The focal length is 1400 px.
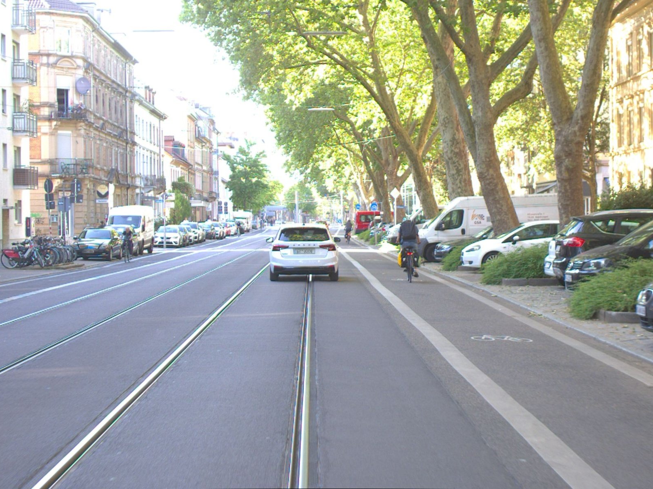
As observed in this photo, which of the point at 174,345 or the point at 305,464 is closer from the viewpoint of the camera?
the point at 305,464

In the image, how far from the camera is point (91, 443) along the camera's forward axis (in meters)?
9.39

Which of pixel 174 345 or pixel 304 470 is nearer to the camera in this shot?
pixel 304 470

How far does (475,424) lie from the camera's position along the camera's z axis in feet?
34.1

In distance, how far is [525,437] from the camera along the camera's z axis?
9.77 meters

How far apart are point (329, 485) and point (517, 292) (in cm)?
2125

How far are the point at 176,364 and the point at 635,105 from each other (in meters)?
64.4

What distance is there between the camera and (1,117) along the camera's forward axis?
6241 centimetres

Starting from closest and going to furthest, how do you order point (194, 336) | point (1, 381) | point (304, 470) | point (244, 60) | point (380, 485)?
1. point (380, 485)
2. point (304, 470)
3. point (1, 381)
4. point (194, 336)
5. point (244, 60)

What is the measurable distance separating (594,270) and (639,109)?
52101 mm

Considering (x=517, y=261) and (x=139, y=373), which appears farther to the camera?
(x=517, y=261)

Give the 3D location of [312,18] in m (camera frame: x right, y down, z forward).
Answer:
(-0.66, -10.28, 64.00)

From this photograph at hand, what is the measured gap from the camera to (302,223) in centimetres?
3418

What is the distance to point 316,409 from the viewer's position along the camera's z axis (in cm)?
1091

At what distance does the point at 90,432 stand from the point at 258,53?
53328 millimetres

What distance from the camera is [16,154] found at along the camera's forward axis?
229 ft

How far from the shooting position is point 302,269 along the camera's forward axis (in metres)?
33.8

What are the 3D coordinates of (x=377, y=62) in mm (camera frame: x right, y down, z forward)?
(2580, -9206, 71114)

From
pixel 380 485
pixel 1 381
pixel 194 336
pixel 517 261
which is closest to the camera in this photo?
pixel 380 485

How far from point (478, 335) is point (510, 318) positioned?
3555 mm

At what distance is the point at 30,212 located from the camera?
240ft

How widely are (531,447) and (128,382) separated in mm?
4630

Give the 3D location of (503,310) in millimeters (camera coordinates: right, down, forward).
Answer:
(3019, 1114, 23855)
